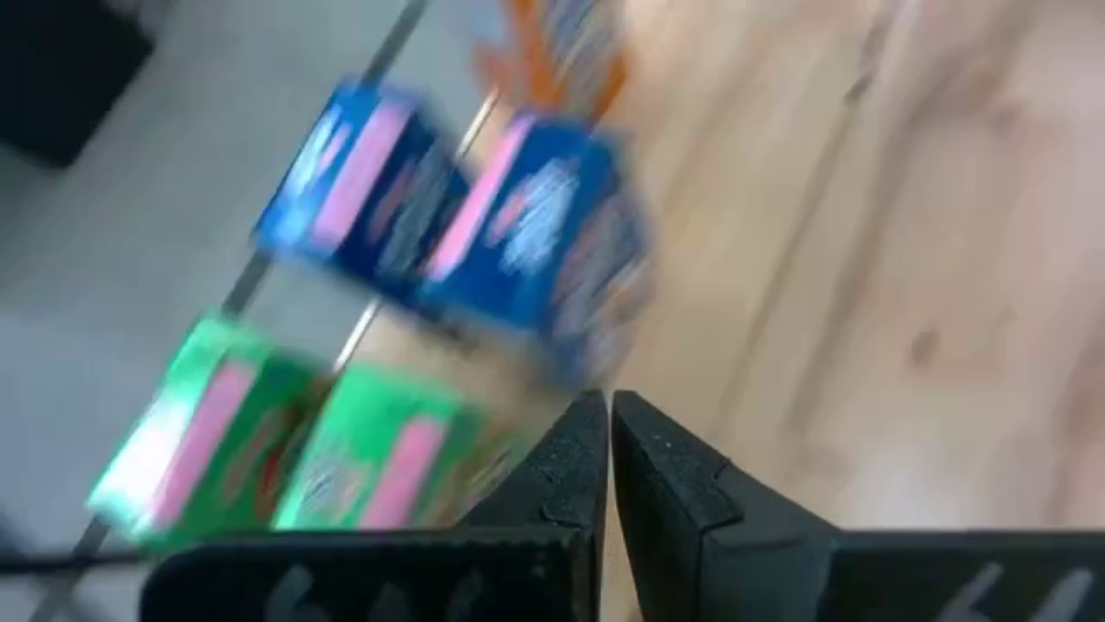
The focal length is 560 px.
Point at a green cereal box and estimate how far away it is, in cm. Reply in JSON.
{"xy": [190, 486], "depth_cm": 17.7}
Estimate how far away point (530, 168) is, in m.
0.175
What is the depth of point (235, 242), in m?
1.592
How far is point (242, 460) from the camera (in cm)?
18.9
